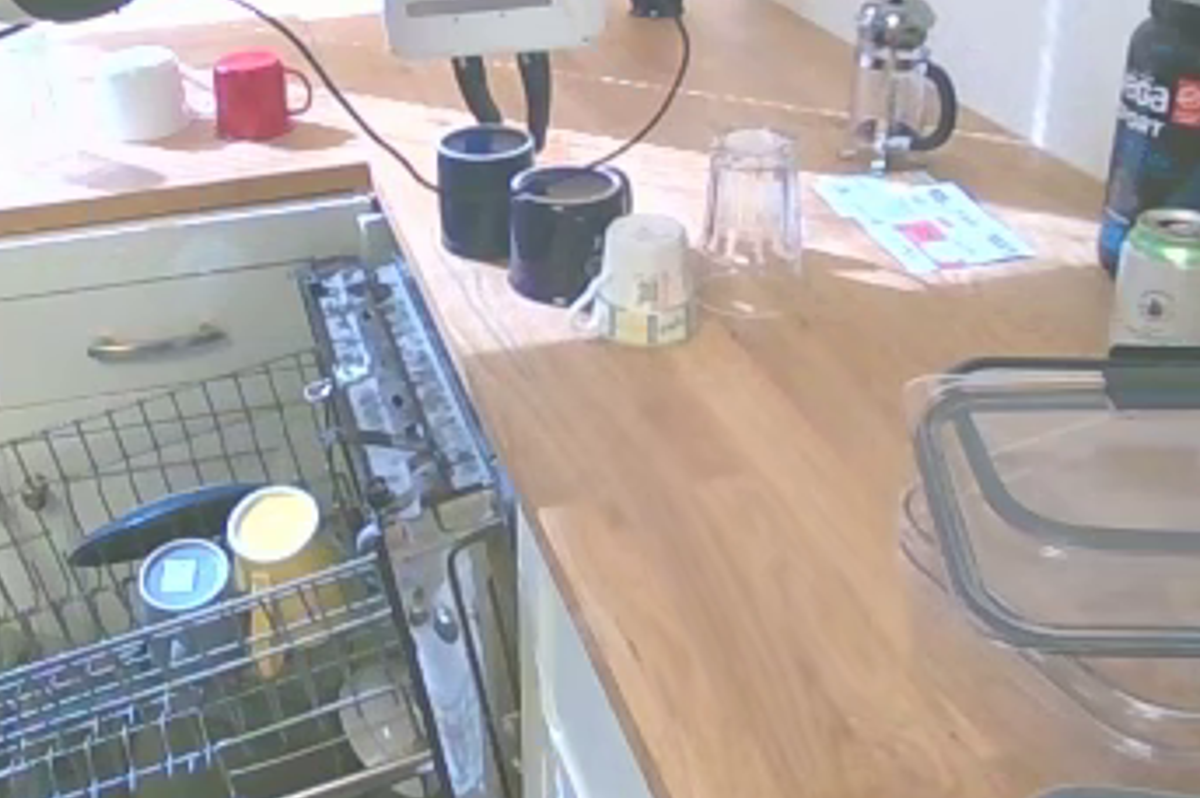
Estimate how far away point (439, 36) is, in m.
1.192
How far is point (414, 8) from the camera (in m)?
1.194
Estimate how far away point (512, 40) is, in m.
1.155
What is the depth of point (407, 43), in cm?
121.2
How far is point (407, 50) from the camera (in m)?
1.216
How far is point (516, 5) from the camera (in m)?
1.138
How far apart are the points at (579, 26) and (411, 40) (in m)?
0.167
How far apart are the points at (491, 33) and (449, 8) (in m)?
0.044
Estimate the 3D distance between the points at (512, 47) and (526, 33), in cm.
2.1
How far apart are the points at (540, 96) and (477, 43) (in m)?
0.072
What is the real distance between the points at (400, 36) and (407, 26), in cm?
1.4
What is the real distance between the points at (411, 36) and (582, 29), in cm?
16.8
